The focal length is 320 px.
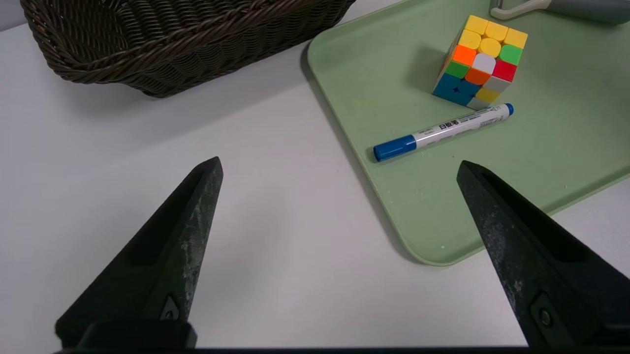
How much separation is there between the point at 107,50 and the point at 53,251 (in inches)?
7.78

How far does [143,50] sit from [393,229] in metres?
0.254

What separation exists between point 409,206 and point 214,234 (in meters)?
0.185

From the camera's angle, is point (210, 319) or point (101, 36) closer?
point (210, 319)

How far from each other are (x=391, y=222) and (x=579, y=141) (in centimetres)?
20.9

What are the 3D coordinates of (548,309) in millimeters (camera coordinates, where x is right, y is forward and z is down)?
(56, 75, 31)

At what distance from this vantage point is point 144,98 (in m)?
0.339

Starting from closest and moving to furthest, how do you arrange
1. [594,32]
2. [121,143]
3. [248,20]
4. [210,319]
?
[248,20], [210,319], [121,143], [594,32]

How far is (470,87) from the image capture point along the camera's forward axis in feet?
0.974

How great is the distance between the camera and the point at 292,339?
0.269 m

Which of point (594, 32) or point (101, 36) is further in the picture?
point (594, 32)

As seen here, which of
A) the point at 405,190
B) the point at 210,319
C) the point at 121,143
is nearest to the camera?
the point at 210,319

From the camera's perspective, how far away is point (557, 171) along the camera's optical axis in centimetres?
30.3

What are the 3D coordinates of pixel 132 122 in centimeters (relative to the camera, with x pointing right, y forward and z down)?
(-19.2, 33.2, -6.0)

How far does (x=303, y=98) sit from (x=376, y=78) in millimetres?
81

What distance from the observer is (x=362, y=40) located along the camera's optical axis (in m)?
0.352

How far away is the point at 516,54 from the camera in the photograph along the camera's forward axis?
0.909 ft

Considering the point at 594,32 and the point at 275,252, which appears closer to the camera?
the point at 275,252

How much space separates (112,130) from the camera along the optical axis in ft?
1.082

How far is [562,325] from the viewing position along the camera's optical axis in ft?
0.231

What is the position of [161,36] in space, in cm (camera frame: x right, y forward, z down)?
(-17.0, 34.8, -15.8)

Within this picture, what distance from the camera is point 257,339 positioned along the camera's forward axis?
269 mm

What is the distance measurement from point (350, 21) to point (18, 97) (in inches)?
14.75
